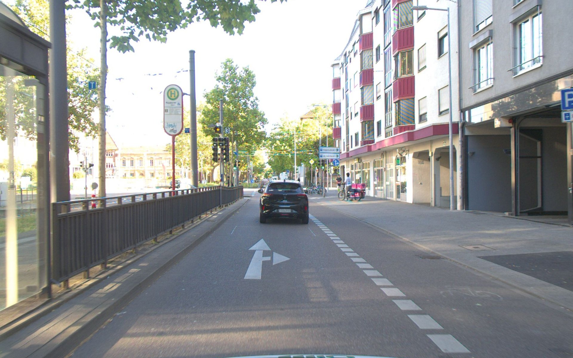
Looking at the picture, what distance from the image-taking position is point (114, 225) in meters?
7.11

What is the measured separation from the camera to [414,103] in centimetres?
2835

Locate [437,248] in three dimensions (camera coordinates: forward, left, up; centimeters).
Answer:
(1092, -331, -156)

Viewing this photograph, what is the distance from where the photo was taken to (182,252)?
29.1 feet

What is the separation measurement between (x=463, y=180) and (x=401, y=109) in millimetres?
8495

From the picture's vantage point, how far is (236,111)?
33.8 m

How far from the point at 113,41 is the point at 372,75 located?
32.4 m

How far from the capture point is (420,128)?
24314mm

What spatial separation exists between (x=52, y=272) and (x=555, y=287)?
6.55 metres

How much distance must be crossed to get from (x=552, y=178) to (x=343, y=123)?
3715 cm

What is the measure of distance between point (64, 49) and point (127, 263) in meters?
3.13

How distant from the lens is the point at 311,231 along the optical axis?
46.5 feet

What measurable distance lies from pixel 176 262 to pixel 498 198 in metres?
17.3

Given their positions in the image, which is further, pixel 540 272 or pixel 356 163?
pixel 356 163

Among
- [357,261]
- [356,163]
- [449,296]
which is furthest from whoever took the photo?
[356,163]

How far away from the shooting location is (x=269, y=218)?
1626 centimetres

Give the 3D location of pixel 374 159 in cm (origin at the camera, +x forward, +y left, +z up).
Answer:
(3939, -685, 132)

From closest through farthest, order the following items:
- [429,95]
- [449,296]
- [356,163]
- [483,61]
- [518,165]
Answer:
[449,296] → [518,165] → [483,61] → [429,95] → [356,163]

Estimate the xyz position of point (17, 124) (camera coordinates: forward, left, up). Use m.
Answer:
(4.49, 2.55, 0.46)

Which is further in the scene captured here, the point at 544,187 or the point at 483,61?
the point at 483,61

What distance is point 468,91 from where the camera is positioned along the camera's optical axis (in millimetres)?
20822

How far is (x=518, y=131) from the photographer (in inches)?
706
